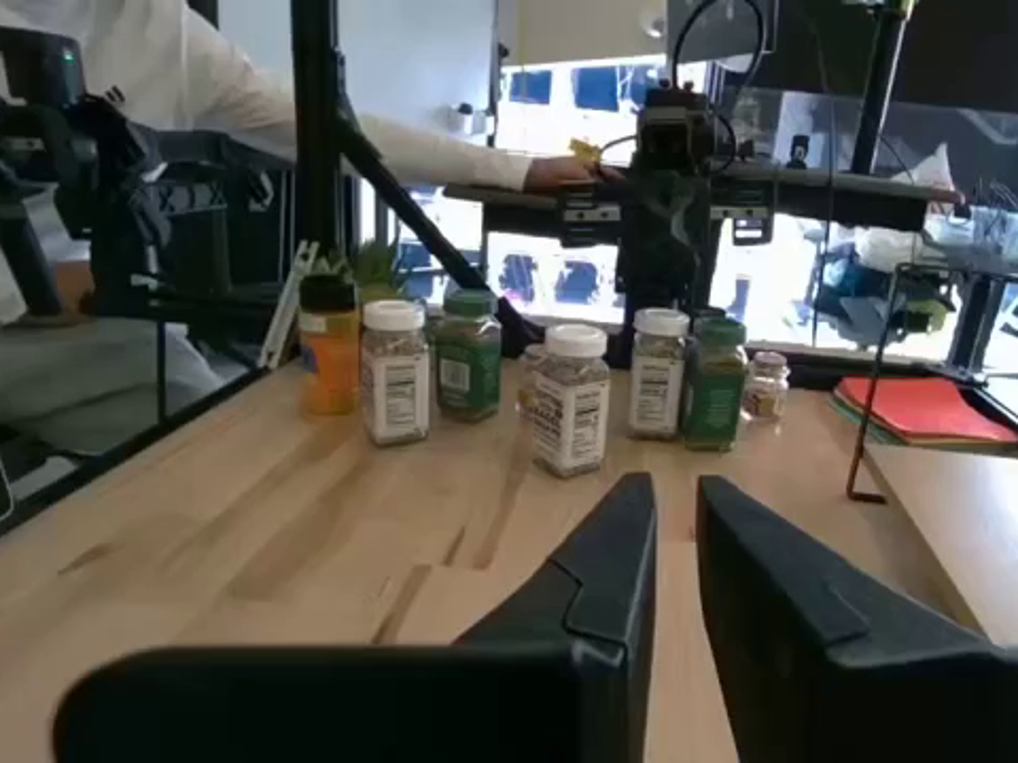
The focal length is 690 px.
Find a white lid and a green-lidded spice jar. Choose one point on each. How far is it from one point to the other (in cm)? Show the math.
White lid: pixel (573, 340), depth ≈ 48.7 cm
Green-lidded spice jar: pixel (469, 329), depth ≈ 56.6 cm
Gap in the image plane ≈ 9.1 cm
Depth gap = 56.6 - 48.7 = 7.9 cm
Straight-line distance = √(gap in the image plane² + depth gap²) = √(9.1² + 7.9²) = 12.1 cm
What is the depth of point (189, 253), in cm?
86.8
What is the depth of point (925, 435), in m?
0.628
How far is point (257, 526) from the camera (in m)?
0.419
